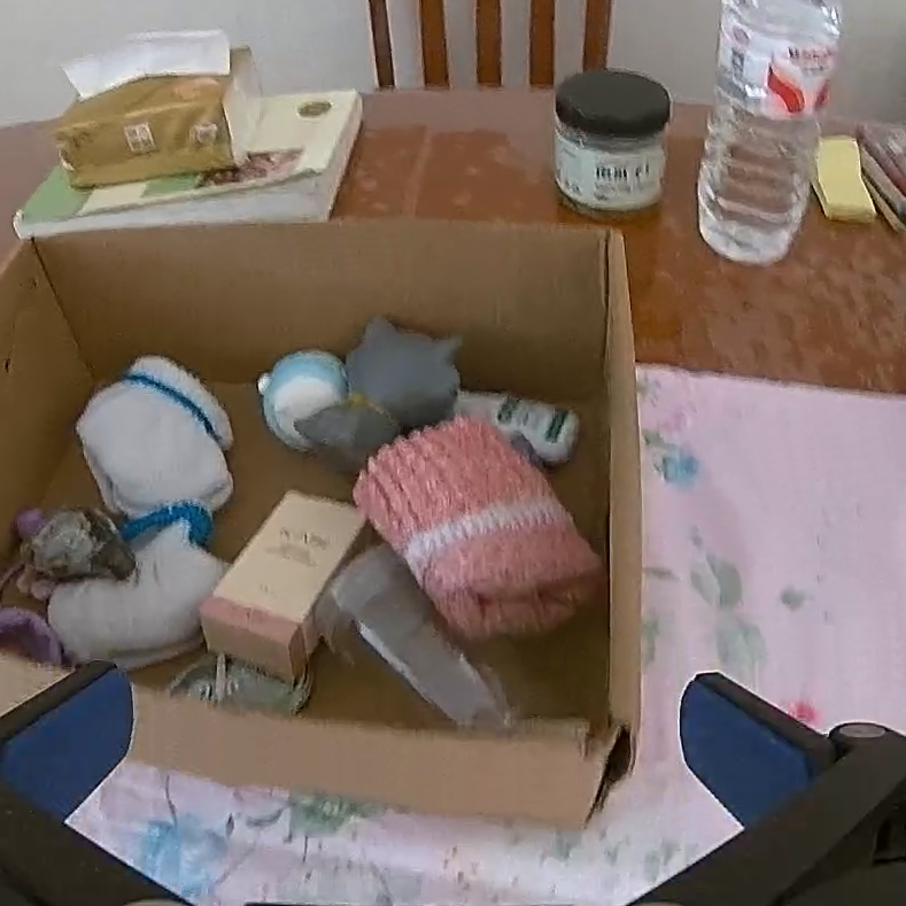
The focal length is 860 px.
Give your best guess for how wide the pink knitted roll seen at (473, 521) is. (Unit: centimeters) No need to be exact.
Close to 9 centimeters.

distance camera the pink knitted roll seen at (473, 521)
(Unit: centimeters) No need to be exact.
It's about 29 centimeters away.

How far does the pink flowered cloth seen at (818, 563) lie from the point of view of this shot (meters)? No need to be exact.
Close to 0.35 meters.

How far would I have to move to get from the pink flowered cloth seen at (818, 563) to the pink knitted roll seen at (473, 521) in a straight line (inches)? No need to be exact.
7 inches or so.

